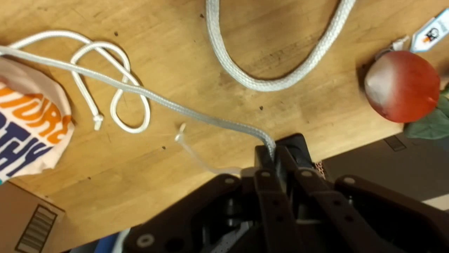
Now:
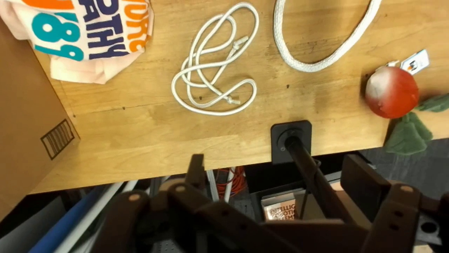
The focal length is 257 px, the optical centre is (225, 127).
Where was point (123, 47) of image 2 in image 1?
[43, 145]
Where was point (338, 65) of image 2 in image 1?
[321, 67]
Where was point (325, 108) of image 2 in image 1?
[316, 115]
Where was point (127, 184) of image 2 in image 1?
hidden
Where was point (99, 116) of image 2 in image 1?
[70, 190]
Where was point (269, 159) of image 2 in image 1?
hidden
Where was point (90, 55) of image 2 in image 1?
[8, 174]
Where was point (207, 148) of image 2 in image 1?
[193, 186]
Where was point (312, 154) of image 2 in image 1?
[313, 161]
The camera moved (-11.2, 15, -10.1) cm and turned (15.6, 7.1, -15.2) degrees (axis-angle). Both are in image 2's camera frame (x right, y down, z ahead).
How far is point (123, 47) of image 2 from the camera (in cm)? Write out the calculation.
Same point in image 1: (43, 145)
Lens distortion: small
Corrected for the turn = (43, 145) rotated by (-15.6, -7.1, 15.2) degrees = (-25, 162)
Parallax in x = -25 - 123 = -148 px
Pixels from centre = -25 - 225 = -250 px
Depth = (focal length * move right - pixels from centre * move ahead) / parallax = (257 * (-11.2) - (-250) * (-10.1)) / (-148) = (-2878.4 - 2525) / (-148) = -5403.4 / (-148) = 36.5 cm
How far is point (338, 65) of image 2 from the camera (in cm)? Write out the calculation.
Same point in image 1: (321, 67)
Lens distortion: small
Corrected for the turn = (321, 67) rotated by (-15.6, -7.1, 15.2) degrees = (288, 160)
Parallax in y = 160 - 65 = 95 px
Pixels from centre = 160 - 127 = 33 px
Depth = (focal length * move down - pixels from centre * move ahead) / parallax = (257 * 15 - 33 * (-10.1)) / 95 = (3855 - (-333.3)) / 95 = 4188.3 / 95 = 44.1 cm
